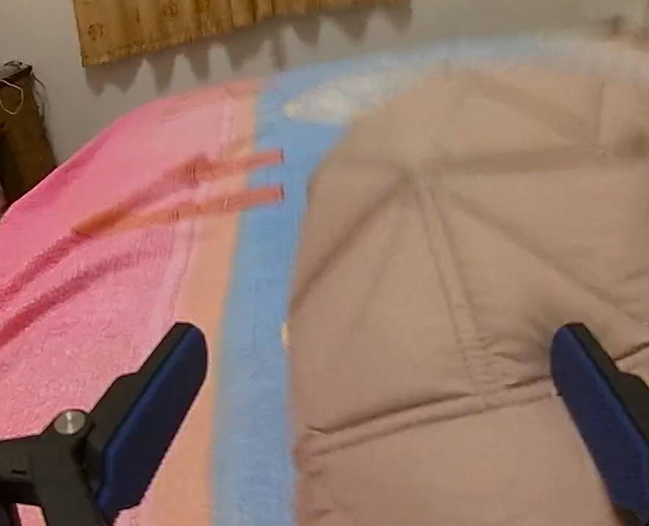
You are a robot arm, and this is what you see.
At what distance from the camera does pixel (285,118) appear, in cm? 78.1
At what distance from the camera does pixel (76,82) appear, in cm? 175.2
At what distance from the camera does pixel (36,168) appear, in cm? 172.6
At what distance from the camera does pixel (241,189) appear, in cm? 56.9
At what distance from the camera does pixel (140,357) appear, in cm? 34.9
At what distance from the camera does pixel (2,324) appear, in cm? 37.6
